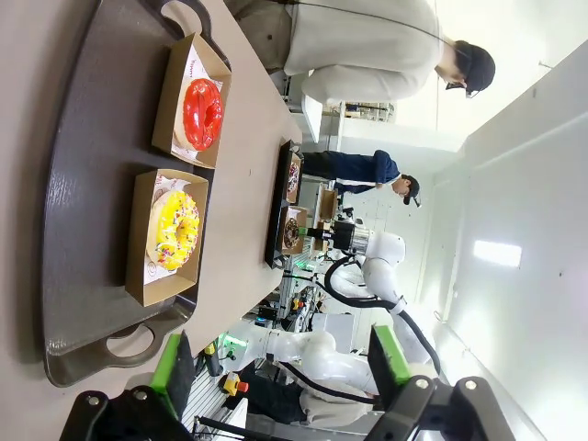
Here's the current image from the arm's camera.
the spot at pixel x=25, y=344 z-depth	20cm
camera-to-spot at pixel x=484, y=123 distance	367cm
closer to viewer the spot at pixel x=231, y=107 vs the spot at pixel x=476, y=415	the spot at pixel x=476, y=415
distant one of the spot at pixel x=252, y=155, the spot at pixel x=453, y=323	the spot at pixel x=453, y=323
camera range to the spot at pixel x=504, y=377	230cm
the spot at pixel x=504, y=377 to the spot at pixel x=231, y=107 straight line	307cm
